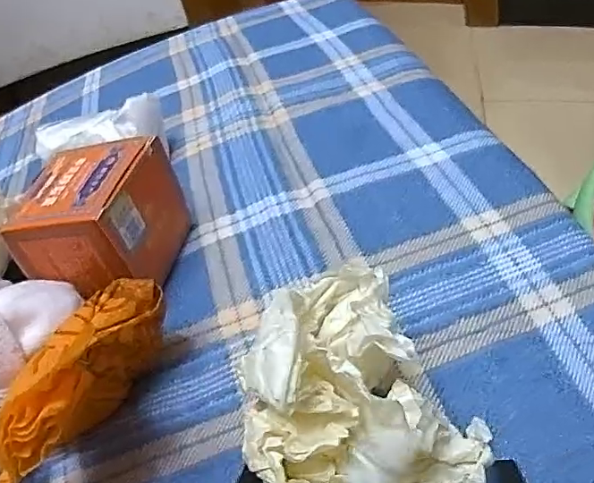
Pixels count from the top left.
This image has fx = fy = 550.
Which one is closer to the lens, the surface at (472, 93) or the crumpled cream paper wad at pixel (362, 427), in this image?
(a) the crumpled cream paper wad at pixel (362, 427)
(b) the surface at (472, 93)
(a)
Distance between the crumpled cream paper wad at pixel (362, 427) and the surface at (23, 16) please
(a) 4.17 meters
(b) 0.60 meters
(c) 1.15 meters
(d) 2.19 meters
(d)
Am I right that the orange box at pixel (94, 222) is closer to the camera than the surface at (545, 462), or not?
(a) Yes
(b) No
(b)
Which is further off, the surface at (570, 83) or the surface at (23, 16)?
(a) the surface at (23, 16)
(b) the surface at (570, 83)
(a)
Give me the range from the camera to the surface at (218, 233).
(a) 0.41 meters
(b) 1.60 meters
(c) 0.81 meters
(d) 0.21 meters
(d)
What's the range from the camera to the surface at (353, 372)?
(a) 0.10 meters
(b) 0.04 meters
(c) 0.03 meters
(d) 0.07 meters
(a)
Estimate, in the real 3D scene, the distance from the surface at (472, 93) to the orange box at pixel (94, 222).
(a) 1.27 meters
(b) 0.43 meters
(c) 2.20 meters
(d) 0.74 meters
(a)
i need the depth for the surface at (481, 25)
(a) 0.49 meters
(b) 0.27 meters
(c) 1.57 meters
(d) 0.88 meters
(c)
